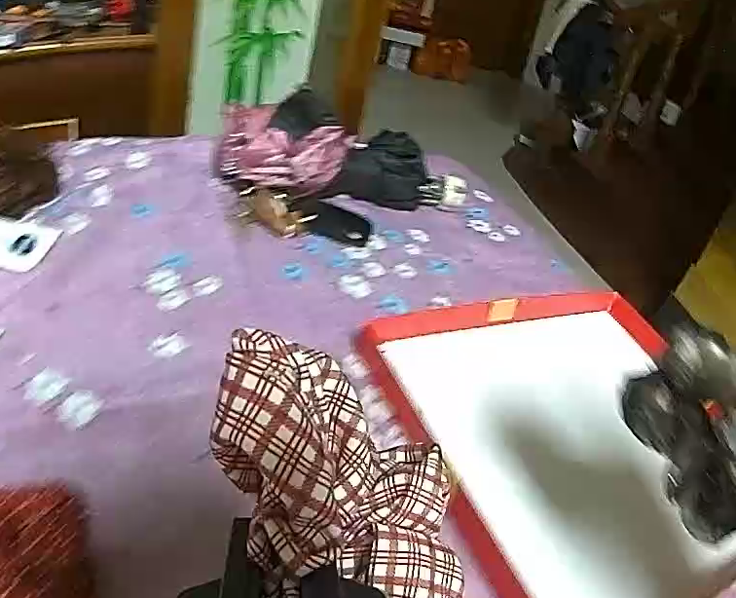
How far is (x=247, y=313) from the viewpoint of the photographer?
42.4 cm

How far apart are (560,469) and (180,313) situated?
28.0 centimetres

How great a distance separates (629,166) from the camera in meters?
2.696

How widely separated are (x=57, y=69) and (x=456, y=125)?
2936 millimetres

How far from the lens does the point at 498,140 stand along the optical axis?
334.7cm

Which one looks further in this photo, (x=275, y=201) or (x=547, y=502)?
(x=275, y=201)

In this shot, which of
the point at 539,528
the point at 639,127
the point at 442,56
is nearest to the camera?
the point at 539,528

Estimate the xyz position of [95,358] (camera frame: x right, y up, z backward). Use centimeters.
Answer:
(-17.2, -3.5, -35.2)

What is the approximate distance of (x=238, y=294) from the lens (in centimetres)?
43.9

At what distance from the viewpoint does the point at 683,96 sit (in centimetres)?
277.5

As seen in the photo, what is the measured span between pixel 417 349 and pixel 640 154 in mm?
2768

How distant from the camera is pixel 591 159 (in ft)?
9.259

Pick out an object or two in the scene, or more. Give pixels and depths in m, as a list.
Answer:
- purple flowered tablecloth (111, 333): 0.373 m
- grey scrunchie (693, 429): 0.216 m
- folded umbrella (324, 162): 0.554 m
- dark red dotted scrunchie (21, 566): 0.208 m
- red-and-white plaid scrunchie (324, 480): 0.110 m

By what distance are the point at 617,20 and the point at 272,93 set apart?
7.426 ft

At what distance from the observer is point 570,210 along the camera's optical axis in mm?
2618

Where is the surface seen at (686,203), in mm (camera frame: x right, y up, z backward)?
(1424, 462, -2380)

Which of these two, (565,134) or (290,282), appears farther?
(565,134)

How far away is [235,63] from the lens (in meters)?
0.875
